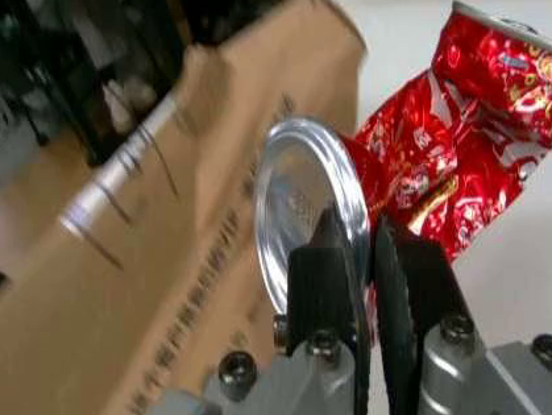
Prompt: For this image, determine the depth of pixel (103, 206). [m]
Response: 0.192

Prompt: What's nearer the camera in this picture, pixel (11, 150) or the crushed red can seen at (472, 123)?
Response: crushed red can seen at (472, 123)

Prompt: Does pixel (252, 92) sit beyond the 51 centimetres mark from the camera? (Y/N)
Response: N

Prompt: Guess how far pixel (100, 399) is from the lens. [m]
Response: 0.177

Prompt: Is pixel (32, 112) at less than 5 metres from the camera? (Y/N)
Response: Y

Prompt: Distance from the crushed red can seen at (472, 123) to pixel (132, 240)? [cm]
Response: 14.7

